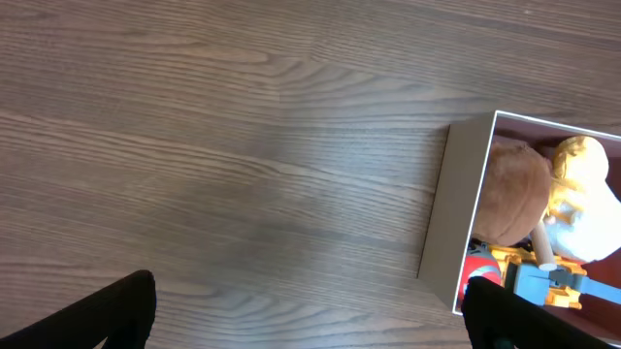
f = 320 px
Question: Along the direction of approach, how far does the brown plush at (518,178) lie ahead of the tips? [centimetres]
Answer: 19.8

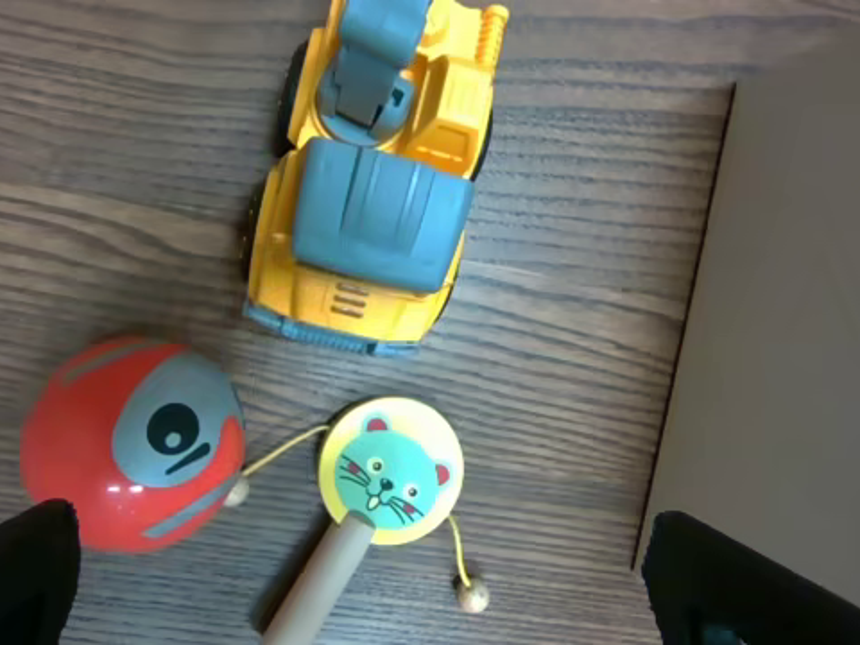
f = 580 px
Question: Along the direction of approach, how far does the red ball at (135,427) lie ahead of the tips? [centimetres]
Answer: 4.4

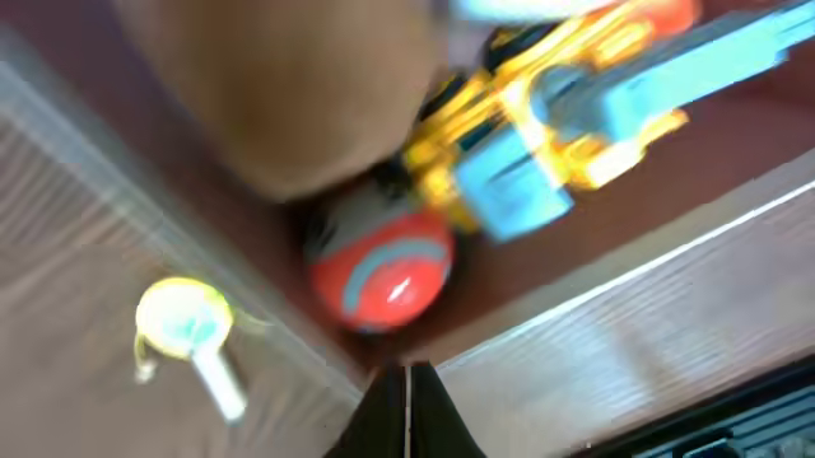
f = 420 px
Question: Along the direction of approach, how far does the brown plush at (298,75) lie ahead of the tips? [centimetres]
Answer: 4.3

